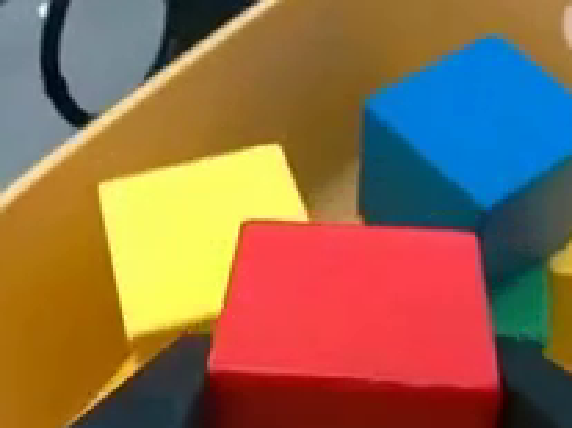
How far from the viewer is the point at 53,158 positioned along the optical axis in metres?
0.140

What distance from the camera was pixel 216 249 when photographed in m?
0.129

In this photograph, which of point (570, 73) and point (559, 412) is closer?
point (559, 412)

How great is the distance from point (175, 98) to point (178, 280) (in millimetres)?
40

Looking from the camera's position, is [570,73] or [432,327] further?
[570,73]

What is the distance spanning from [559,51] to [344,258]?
10.7 centimetres

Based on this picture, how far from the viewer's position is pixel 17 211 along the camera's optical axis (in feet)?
0.451

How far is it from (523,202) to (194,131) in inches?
2.30

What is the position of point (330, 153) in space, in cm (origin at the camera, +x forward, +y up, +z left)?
(19.4, 1.3, -0.9)

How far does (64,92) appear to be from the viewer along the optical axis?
117.5cm

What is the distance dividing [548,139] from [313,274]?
55mm

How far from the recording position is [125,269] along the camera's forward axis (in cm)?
12.8

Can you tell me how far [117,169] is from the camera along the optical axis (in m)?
0.150

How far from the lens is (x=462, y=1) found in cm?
19.0

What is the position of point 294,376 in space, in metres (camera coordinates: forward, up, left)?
(0.092, -0.017, -0.001)

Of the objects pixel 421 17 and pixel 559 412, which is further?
pixel 421 17

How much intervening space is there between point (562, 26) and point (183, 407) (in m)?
0.135

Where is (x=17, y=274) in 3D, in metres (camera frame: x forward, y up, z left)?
(0.141, -0.010, 0.043)

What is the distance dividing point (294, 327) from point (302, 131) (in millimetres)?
92

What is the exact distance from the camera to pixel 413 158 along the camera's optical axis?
142mm

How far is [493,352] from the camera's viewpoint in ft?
0.312
